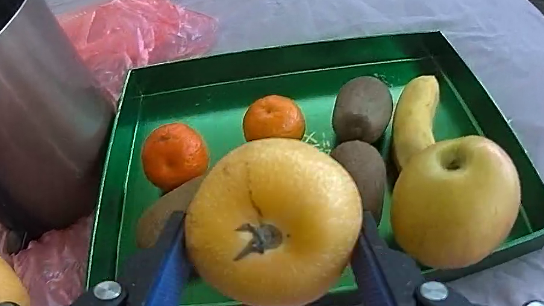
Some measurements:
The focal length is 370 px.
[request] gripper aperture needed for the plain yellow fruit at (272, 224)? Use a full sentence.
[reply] The real-world width of the plain yellow fruit at (272, 224) is close to 0.046 meters.
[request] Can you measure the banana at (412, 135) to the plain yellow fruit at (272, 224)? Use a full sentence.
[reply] distance from the banana at (412, 135) to the plain yellow fruit at (272, 224) is roughly 0.177 meters
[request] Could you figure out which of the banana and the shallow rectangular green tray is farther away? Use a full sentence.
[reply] For the banana versus the shallow rectangular green tray, the deeper object is the shallow rectangular green tray.
